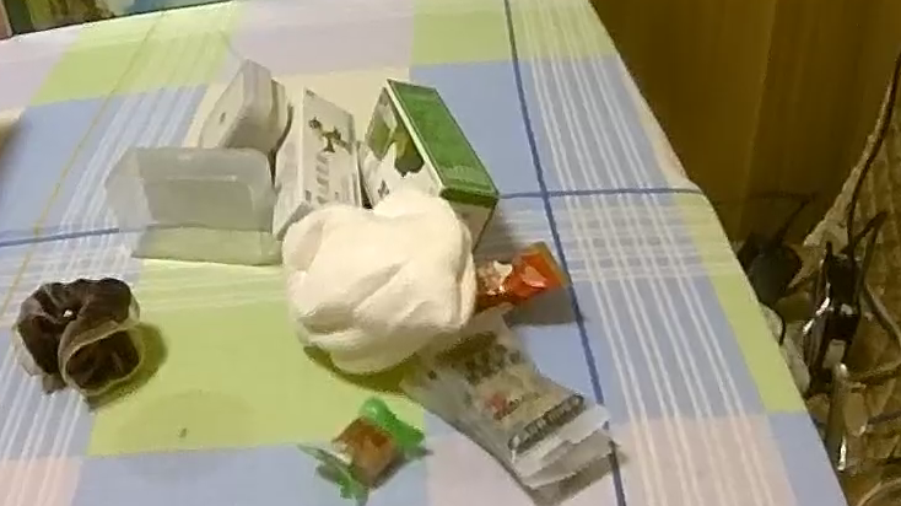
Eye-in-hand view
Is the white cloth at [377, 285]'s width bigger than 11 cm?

No

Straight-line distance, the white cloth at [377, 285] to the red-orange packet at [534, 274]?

8.2 cm

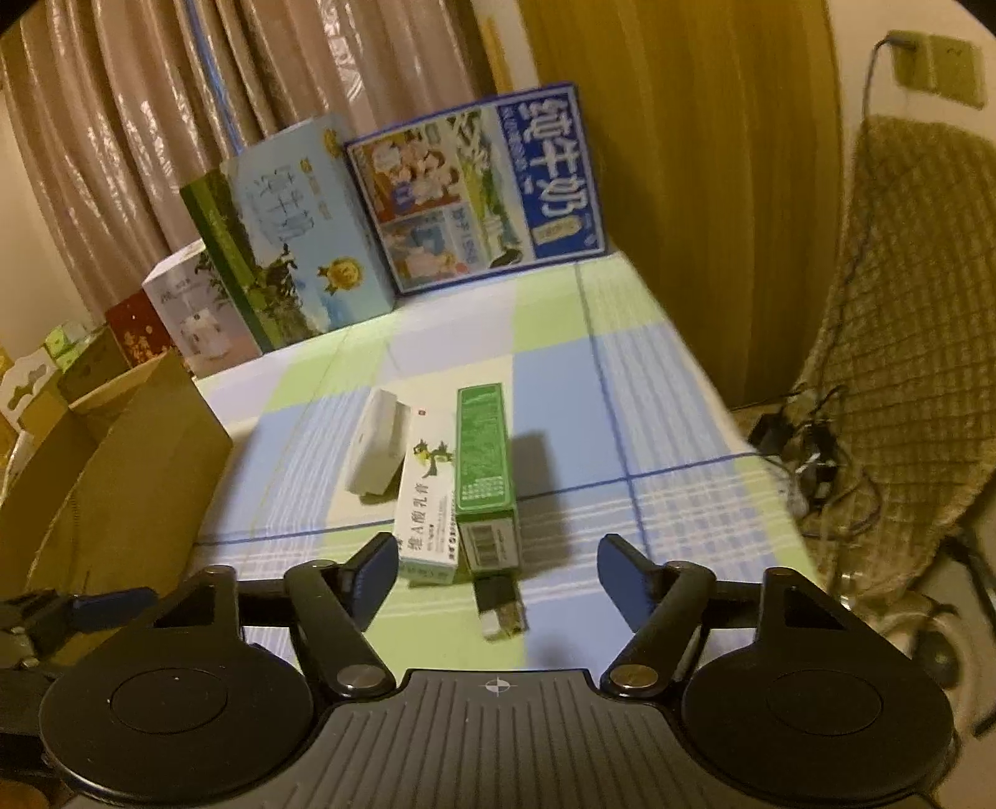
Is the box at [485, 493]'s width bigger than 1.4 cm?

Yes

